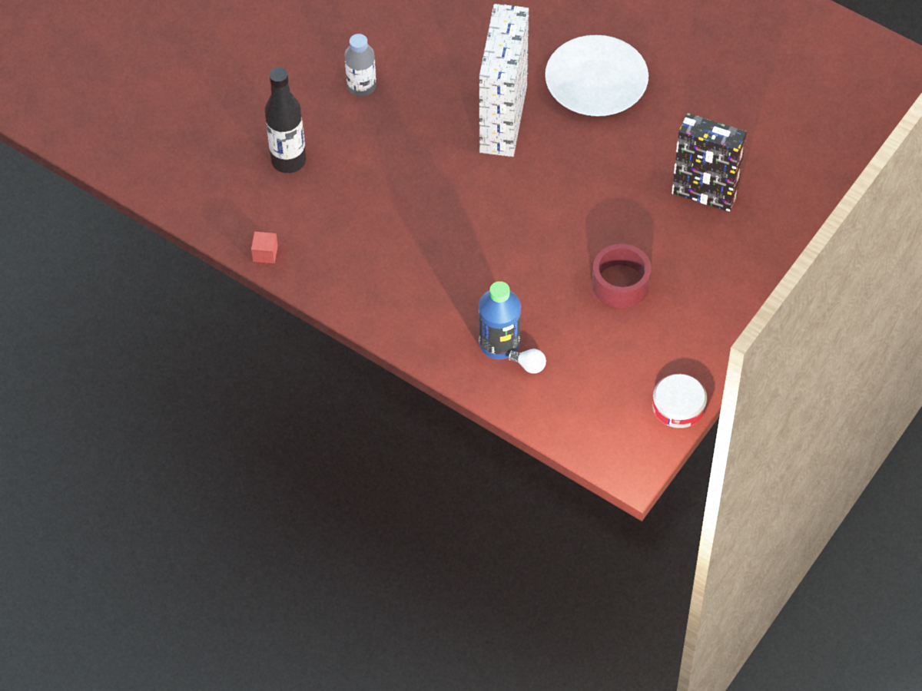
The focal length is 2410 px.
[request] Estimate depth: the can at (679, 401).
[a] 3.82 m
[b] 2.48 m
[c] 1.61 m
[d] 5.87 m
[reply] a
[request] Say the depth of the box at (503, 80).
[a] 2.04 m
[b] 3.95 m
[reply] b
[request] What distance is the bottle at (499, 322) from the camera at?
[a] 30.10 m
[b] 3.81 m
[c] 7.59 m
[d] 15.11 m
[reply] b
